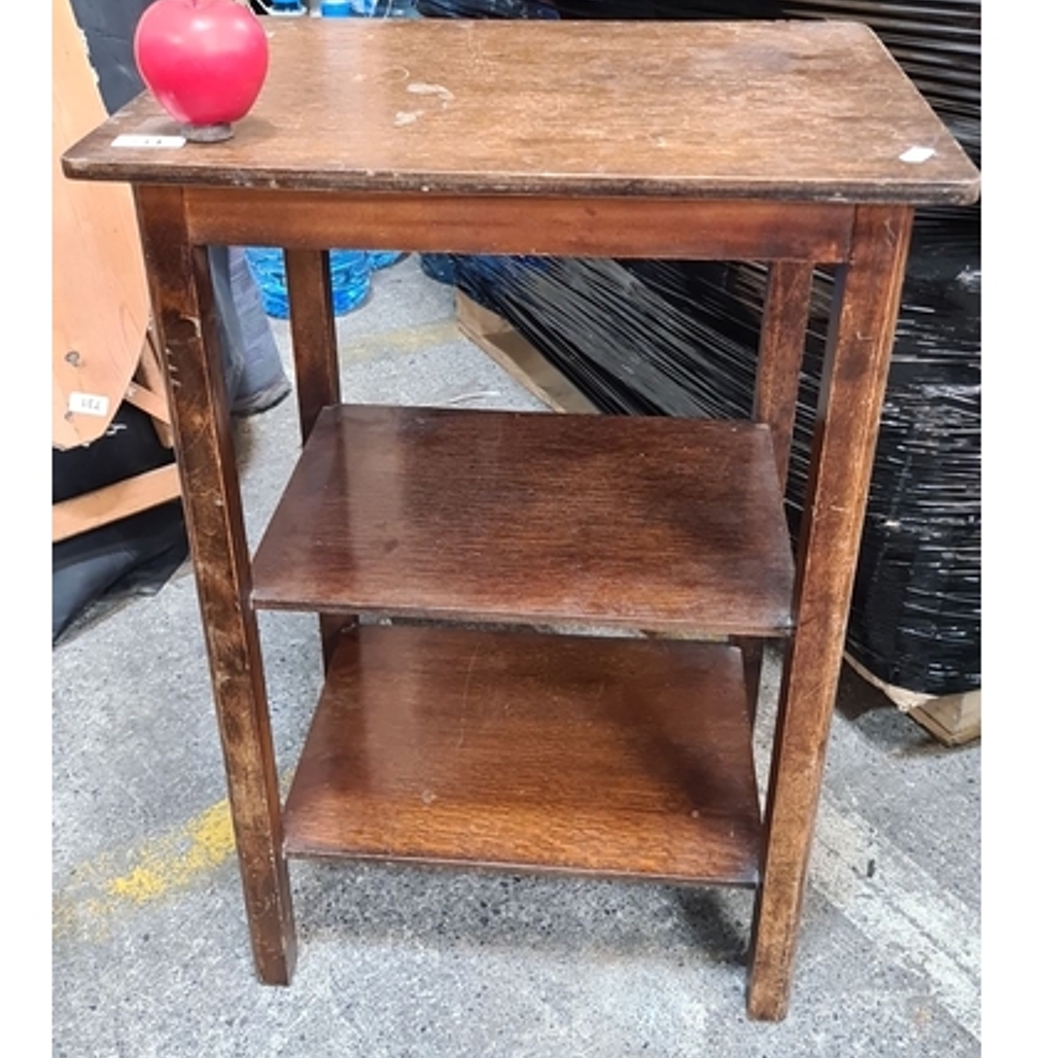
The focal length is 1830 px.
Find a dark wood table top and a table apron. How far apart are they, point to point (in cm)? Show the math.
Dark wood table top: at (568, 115), depth ~ 119.7 cm
Table apron: at (521, 226), depth ~ 113.6 cm
Gap in the image plane ~ 8.6 cm
Depth gap = 119.7 - 113.6 = 6.1 cm
Total distance = sqrt(gap in the image plane**2 + depth gap**2) = sqrt(8.6**2 + 6.1**2) = 10.5 cm
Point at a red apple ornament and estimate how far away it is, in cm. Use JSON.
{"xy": [201, 60], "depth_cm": 109.4}
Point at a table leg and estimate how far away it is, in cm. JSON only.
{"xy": [828, 585], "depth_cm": 122.8}
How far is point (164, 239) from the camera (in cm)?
115.7
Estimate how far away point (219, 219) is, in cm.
115.2
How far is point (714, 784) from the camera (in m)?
1.451
